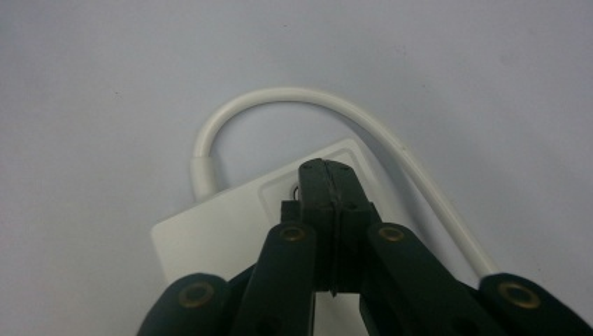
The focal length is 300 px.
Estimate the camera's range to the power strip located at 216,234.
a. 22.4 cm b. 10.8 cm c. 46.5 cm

b

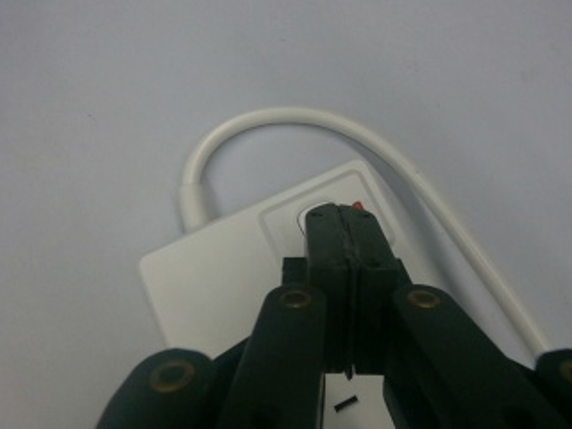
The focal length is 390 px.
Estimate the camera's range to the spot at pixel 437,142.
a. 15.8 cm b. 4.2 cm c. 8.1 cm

a

